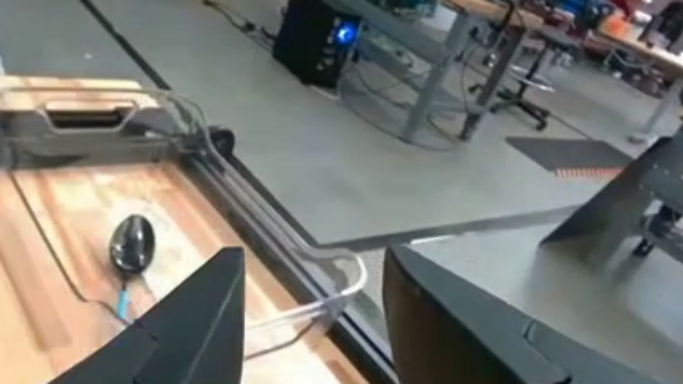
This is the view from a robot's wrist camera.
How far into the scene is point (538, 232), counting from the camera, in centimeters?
Around 301.1 cm

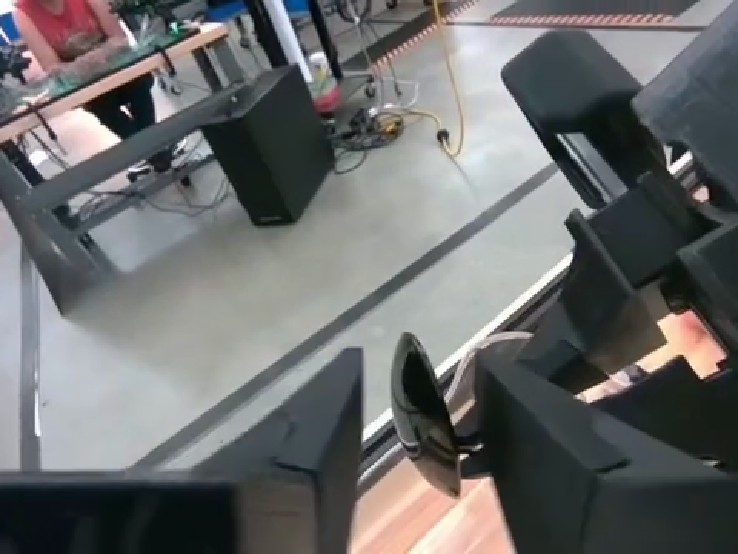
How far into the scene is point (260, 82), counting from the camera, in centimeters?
Around 238.3 cm

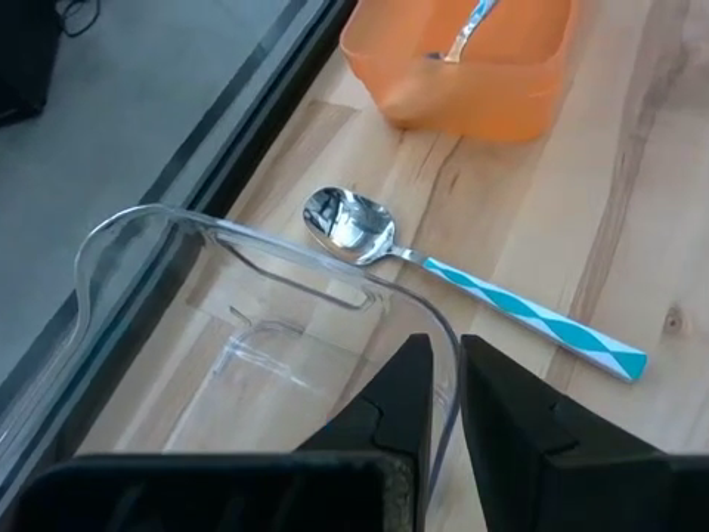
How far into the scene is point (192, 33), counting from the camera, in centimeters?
Around 197.1 cm

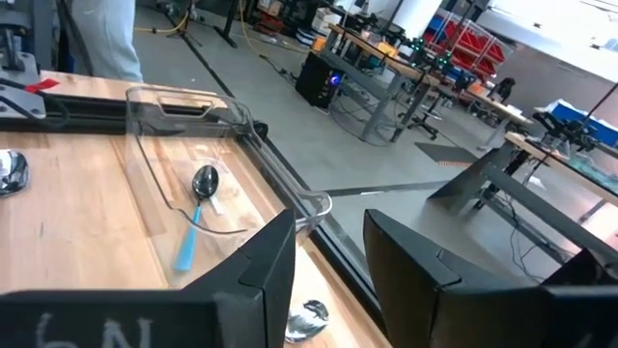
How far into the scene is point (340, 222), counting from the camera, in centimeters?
Around 200.6 cm

